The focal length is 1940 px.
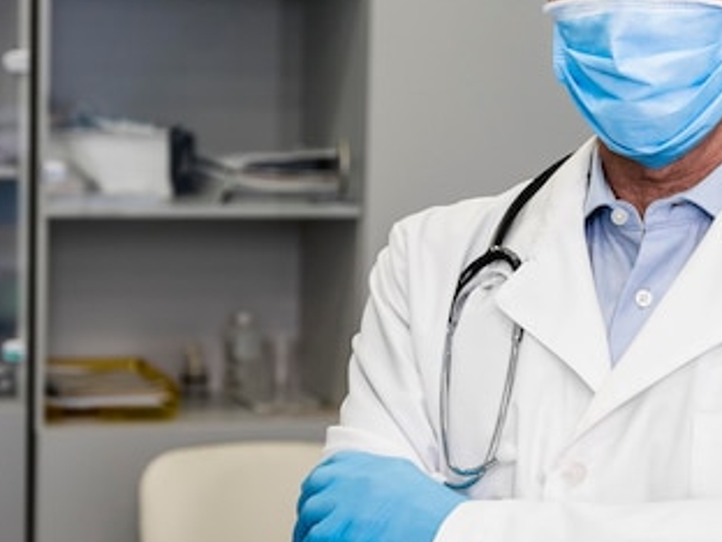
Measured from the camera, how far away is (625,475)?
1774 millimetres

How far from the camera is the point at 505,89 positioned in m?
3.97

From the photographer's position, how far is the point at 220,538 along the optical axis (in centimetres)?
353

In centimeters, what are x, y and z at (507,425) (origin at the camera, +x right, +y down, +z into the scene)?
(14, 15, 184)

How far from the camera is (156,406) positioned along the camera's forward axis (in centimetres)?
401

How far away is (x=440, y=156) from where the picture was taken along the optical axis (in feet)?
12.9

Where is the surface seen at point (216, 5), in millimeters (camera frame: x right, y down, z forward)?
(-325, -596, 4352)

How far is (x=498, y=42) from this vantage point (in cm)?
396

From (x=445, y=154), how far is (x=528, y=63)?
0.25 m

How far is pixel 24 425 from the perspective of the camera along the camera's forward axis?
12.8 ft

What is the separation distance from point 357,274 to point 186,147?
0.46m

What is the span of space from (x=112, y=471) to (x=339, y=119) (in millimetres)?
880

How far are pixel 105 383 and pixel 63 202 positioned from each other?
1.36 feet

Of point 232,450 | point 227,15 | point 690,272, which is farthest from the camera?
point 227,15

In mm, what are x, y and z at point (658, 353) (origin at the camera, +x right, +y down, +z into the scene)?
(272, 75, 1780)

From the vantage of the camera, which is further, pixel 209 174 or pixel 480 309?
pixel 209 174

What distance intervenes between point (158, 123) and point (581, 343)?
8.56ft

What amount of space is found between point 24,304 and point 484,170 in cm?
97

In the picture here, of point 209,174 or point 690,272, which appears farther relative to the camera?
point 209,174

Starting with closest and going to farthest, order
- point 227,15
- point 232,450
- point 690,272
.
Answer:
point 690,272 < point 232,450 < point 227,15

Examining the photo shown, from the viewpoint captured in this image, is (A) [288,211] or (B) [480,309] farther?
(A) [288,211]

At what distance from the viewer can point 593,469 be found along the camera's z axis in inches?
70.0

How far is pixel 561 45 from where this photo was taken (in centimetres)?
186
